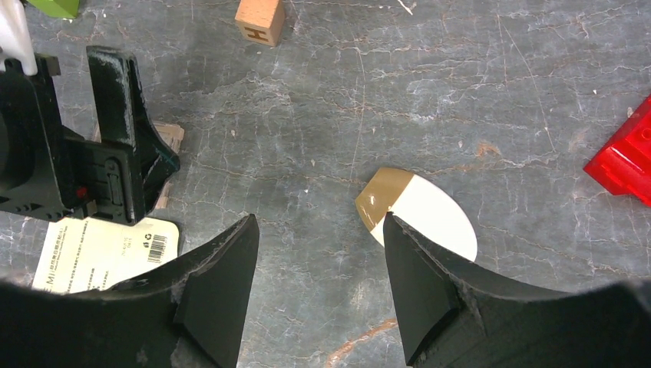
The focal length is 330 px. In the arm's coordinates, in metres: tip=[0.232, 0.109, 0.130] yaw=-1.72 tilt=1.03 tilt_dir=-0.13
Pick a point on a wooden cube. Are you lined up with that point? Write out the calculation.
Wooden cube: at (260, 18)
Going straight down, the gripper lands at: (327, 226)
Gap right in the image ≈ -0.051 m
Gap up in the image ≈ 0.163 m
Image right, in the arm's axes = (cos(yaw), sin(yaw)) = (cos(-1.72), sin(-1.72)) = (-0.149, -0.989)
Image up, in the arm's axes = (-sin(yaw), cos(yaw)) = (0.989, -0.149)
Move = gap right × image right + gap up × image up = -0.051 × (-0.149, -0.989) + 0.163 × (0.989, -0.149) = (0.169, 0.026) m
New position = tip + move = (0.232, 0.109) + (0.169, 0.026) = (0.401, 0.135) m
Distance to move = √(0.169² + 0.026²) = 0.171 m
Lined up (within 0.02 m)? 0.171 ≥ 0.02, so no
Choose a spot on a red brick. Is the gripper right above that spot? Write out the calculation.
Red brick: at (622, 161)
Going straight down, the gripper lands at: (327, 226)
Gap right in the image ≈ 0.230 m
Gap up in the image ≈ 0.049 m
Image right, in the arm's axes = (cos(yaw), sin(yaw)) = (cos(-1.72), sin(-1.72)) = (-0.149, -0.989)
Image up, in the arm's axes = (-sin(yaw), cos(yaw)) = (0.989, -0.149)
Move = gap right × image right + gap up × image up = 0.230 × (-0.149, -0.989) + 0.049 × (0.989, -0.149) = (0.014, -0.235) m
New position = tip + move = (0.232, 0.109) + (0.014, -0.235) = (0.246, -0.126) m
Distance to move = √(0.014² + (-0.235)²) = 0.235 m
Lined up (within 0.02 m)? 0.235 ≥ 0.02, so no
